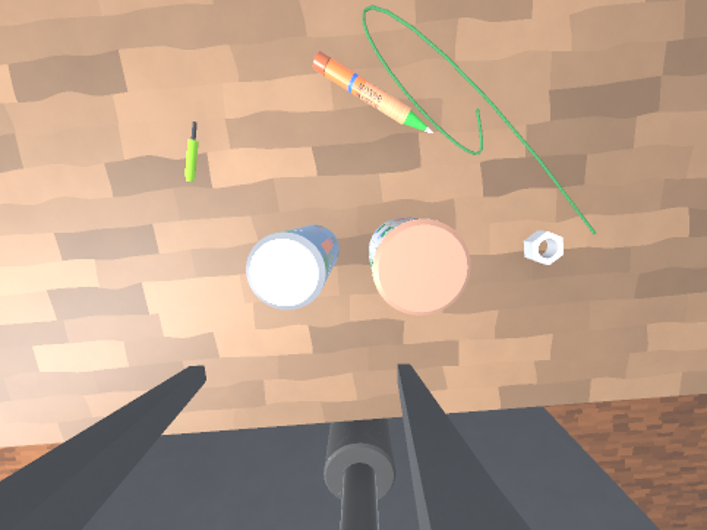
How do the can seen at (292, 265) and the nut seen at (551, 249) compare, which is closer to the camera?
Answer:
The can is nearer the lens.
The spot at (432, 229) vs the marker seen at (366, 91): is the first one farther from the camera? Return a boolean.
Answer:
False
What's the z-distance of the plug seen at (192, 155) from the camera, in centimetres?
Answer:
Somewhere near 29.6 centimetres.
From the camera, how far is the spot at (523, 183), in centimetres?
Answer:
Roughly 29.9 centimetres from the viewpoint.
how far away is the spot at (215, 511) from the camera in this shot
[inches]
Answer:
It's roughly 21.8 inches from the lens.
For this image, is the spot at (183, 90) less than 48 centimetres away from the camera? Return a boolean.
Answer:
True
